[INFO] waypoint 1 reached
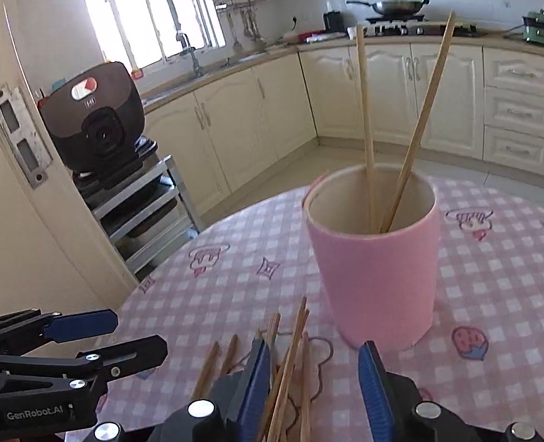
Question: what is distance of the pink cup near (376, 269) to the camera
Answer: 15.8 cm

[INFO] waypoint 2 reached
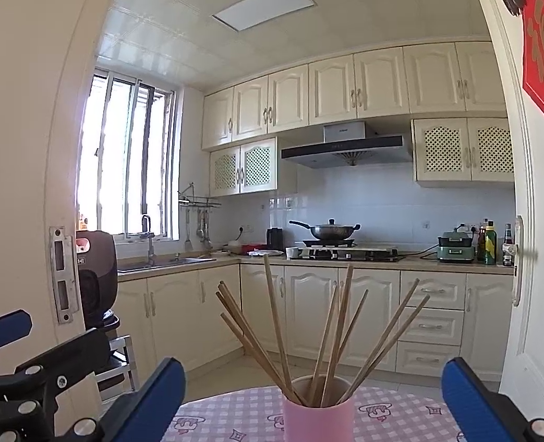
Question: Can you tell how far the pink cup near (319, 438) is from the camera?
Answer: 27.1 cm

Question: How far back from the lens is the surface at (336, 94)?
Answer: 218.8 cm

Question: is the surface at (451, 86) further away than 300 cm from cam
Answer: no

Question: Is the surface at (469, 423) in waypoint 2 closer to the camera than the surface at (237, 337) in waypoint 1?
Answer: yes

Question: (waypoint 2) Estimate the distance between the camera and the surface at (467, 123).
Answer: 177.0 cm

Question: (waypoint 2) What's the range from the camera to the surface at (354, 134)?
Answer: 214.6 cm

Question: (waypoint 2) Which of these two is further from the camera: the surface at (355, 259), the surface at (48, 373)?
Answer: the surface at (355, 259)

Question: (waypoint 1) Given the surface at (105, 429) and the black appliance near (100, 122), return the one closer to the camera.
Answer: the surface at (105, 429)

